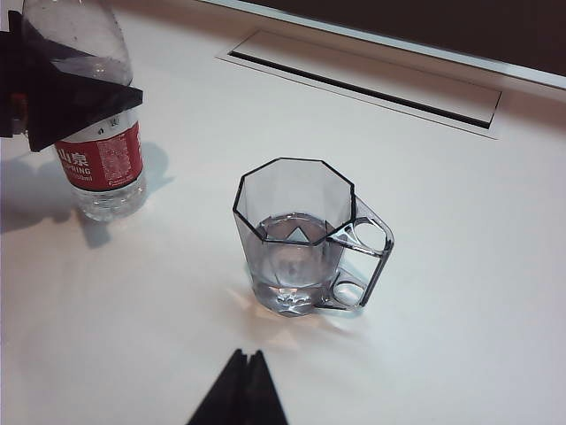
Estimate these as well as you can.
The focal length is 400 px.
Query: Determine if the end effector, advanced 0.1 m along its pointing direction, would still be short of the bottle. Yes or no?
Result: yes
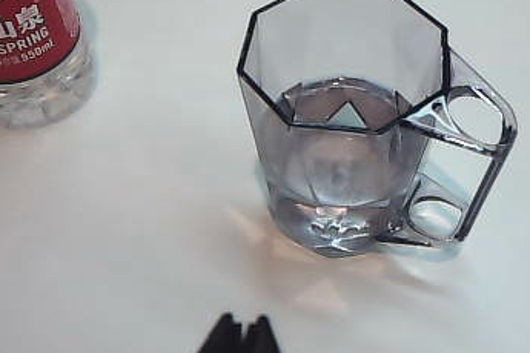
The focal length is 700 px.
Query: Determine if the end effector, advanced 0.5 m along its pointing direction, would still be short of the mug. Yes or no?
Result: no
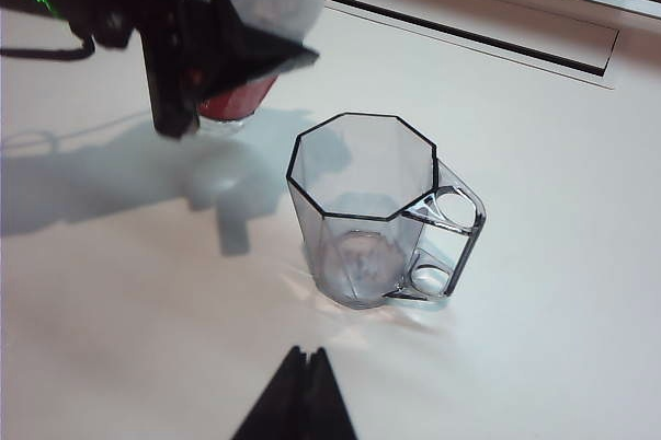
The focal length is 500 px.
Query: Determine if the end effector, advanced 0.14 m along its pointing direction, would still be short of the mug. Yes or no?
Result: yes
